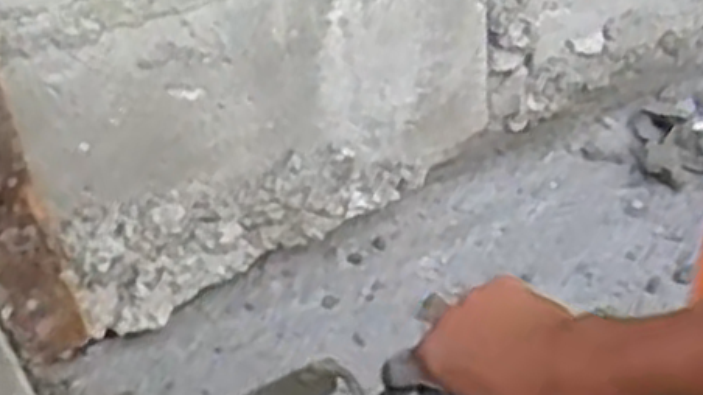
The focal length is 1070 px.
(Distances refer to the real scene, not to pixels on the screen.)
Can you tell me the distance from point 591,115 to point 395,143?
0.193 m

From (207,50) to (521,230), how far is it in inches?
12.07

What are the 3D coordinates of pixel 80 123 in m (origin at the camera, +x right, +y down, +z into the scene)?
(-0.183, -0.050, 0.740)

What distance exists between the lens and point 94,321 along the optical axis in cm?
79.5

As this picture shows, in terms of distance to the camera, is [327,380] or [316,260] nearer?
[327,380]

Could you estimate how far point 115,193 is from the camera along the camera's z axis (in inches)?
30.78

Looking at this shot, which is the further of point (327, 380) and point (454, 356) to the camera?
point (327, 380)

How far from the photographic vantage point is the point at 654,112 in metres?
0.958

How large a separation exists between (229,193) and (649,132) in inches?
14.95

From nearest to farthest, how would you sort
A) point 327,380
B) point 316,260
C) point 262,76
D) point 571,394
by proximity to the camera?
point 571,394
point 327,380
point 262,76
point 316,260

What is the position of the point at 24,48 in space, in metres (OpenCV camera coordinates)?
(-0.205, -0.093, 0.689)

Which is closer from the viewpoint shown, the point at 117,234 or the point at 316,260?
the point at 117,234

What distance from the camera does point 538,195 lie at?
0.911 metres

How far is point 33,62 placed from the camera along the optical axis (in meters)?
0.699

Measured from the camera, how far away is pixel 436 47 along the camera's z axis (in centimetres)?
83.5

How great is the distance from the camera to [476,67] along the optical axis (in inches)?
34.16

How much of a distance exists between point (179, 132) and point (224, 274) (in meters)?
0.116

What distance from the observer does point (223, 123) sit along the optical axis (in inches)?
31.27

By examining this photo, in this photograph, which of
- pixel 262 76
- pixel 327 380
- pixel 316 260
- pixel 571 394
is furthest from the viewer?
pixel 316 260

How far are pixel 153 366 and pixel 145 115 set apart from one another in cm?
18.7

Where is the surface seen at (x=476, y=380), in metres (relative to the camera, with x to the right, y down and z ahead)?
(0.068, 0.099, 0.570)

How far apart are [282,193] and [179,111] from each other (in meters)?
0.111

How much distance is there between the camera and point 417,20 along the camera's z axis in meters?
0.812
